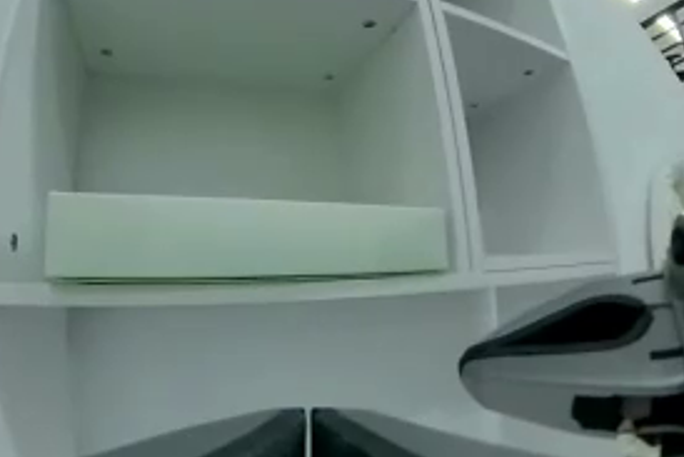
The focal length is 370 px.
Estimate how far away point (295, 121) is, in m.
0.574
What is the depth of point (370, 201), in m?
0.496
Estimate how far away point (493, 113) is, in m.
0.632
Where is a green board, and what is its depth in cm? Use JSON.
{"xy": [248, 235], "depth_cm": 26.2}
